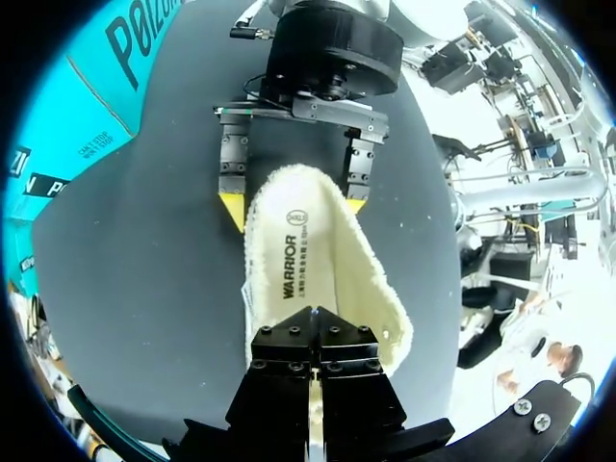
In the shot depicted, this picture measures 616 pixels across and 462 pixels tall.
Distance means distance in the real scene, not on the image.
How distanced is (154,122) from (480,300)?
1751 millimetres

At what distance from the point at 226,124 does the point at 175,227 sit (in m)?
0.10

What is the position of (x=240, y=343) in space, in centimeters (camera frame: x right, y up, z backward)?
(-6.9, -10.2, -16.6)

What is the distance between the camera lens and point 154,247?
145mm

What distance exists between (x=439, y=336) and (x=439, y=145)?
93.3 centimetres

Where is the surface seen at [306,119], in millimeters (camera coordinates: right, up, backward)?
(-4, 81, -126)

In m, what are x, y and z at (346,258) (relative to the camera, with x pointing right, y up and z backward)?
(0.025, -0.016, -0.148)

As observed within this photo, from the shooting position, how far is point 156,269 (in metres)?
0.14

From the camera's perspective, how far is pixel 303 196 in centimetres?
14.8

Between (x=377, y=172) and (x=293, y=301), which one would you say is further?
(x=377, y=172)

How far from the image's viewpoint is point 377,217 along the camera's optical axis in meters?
0.21

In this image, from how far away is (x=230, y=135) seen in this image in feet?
0.40

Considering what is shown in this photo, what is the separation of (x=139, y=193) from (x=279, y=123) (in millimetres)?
157

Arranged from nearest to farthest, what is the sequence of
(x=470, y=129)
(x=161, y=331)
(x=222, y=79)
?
(x=161, y=331)
(x=222, y=79)
(x=470, y=129)

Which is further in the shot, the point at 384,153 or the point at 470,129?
the point at 470,129

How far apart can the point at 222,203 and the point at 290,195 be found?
67mm

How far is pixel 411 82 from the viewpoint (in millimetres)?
1218

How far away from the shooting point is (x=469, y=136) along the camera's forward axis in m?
1.48

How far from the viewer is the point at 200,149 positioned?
159 millimetres

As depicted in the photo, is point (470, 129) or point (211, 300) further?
point (470, 129)

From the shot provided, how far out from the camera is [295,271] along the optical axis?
154 millimetres

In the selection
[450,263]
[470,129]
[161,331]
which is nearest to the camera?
[161,331]

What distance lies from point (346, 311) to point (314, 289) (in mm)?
31
